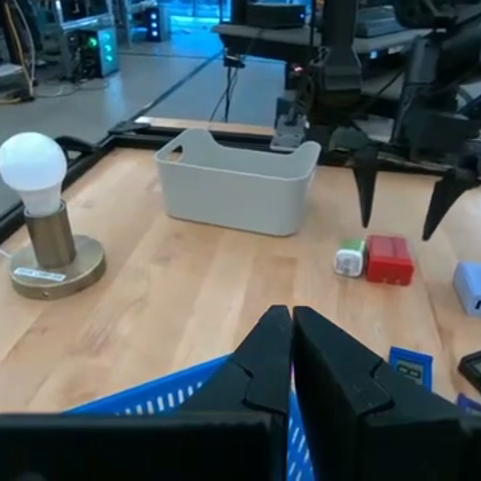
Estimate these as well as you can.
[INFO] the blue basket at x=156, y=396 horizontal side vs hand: left
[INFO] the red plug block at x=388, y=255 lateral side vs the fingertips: right
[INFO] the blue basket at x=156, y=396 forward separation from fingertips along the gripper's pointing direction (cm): 14
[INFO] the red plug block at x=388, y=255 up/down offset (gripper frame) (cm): 11 down
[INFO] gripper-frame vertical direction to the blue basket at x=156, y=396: down
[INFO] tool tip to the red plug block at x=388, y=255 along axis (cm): 34
